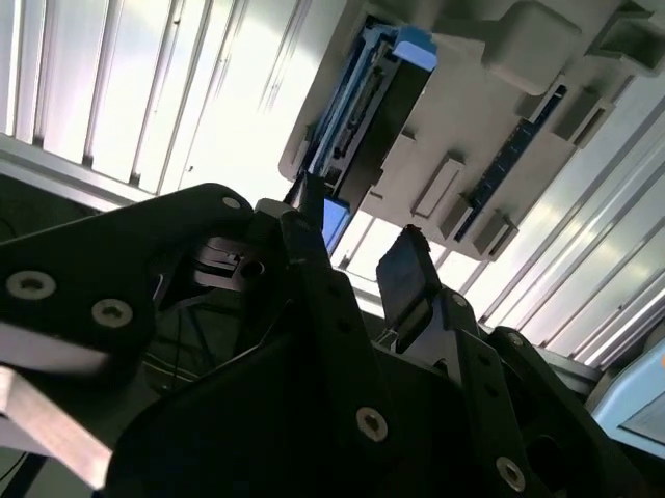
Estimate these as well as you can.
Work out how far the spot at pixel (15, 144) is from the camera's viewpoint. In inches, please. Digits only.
13.2

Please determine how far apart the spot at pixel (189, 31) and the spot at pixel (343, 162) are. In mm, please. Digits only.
196

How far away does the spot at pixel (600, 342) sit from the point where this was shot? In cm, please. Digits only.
44.0

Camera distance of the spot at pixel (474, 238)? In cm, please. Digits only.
36.6

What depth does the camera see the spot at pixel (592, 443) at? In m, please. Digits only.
0.086

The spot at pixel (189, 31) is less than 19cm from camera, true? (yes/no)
no

